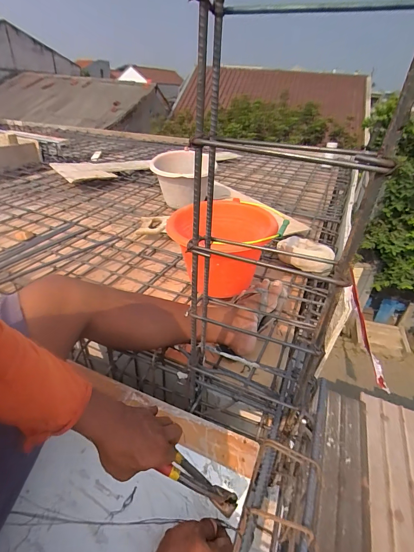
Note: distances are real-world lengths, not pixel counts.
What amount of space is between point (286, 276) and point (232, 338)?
410mm

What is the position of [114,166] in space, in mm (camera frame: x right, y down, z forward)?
(-505, -599, 1586)

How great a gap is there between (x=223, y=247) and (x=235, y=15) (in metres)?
0.407

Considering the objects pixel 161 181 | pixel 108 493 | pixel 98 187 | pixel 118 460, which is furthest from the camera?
pixel 98 187

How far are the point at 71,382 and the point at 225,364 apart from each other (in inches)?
14.52

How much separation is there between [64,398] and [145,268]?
636 mm

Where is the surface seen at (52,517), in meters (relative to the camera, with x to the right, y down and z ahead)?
(-0.217, 0.339, 0.408)

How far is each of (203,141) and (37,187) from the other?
4.520ft

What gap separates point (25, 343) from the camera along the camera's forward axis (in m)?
0.330

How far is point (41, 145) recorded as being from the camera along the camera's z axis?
5.609 feet

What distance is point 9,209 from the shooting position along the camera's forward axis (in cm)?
119.1

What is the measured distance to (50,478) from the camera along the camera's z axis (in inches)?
17.54

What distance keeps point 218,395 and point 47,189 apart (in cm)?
127.0

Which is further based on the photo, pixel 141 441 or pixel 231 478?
pixel 231 478

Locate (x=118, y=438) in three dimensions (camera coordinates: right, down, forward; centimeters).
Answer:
(-10.2, 18.7, 33.6)

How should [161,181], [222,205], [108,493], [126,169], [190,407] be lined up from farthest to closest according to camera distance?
[126,169]
[161,181]
[222,205]
[190,407]
[108,493]

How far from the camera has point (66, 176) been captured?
4.574ft

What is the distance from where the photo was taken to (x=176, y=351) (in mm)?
661

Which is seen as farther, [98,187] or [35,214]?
[98,187]

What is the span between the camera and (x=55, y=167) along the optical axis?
1396mm

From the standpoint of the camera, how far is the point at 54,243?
0.962 metres

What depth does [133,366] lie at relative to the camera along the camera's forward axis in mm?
616

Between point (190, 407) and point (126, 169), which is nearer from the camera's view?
point (190, 407)
